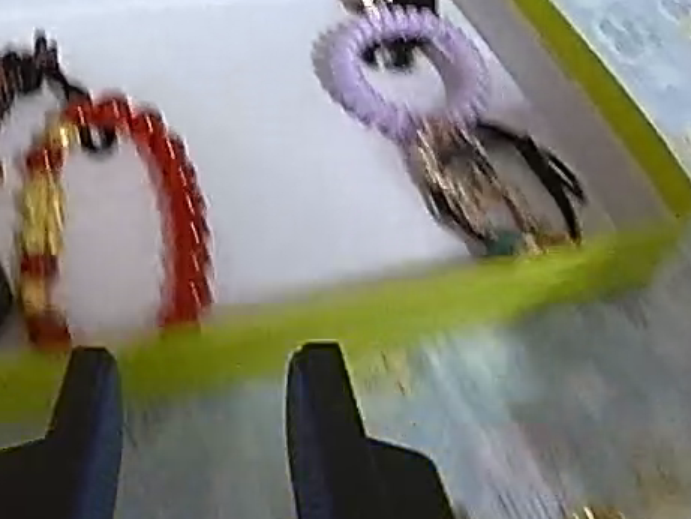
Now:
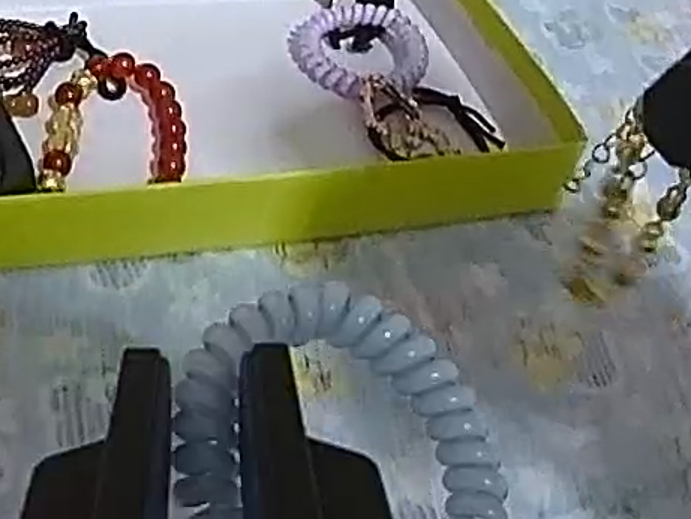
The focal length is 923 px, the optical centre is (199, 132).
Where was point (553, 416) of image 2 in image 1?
out of view
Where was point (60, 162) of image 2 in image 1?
[43, 267]
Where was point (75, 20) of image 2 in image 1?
[43, 44]
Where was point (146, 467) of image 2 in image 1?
on the gripper
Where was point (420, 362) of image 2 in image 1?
moved
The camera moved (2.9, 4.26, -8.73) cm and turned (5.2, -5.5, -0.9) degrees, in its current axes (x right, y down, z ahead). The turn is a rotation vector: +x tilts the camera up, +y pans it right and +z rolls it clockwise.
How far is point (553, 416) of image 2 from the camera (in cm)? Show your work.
Match in image 1: out of view, so can't triangulate
Depth by eye ≈ 25.2 cm
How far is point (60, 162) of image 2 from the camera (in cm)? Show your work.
Match in image 1: (43, 267)
Lens distortion: small
Corrected for the turn = (43, 267) rotated by (-5.2, 5.5, 0.9) degrees = (128, 350)
Parallax in y = 350 − 162 = 188 px
Pixels from centre = 350 − 132 = 218 px
Depth = (focal length × move down − pixels from centre × move ahead) / parallax = (923 × 4.26 − 218 × (-8.73)) / 188 = (3931.98 − (-1903.14)) / 188 = 5835.12 / 188 = 31.0 cm
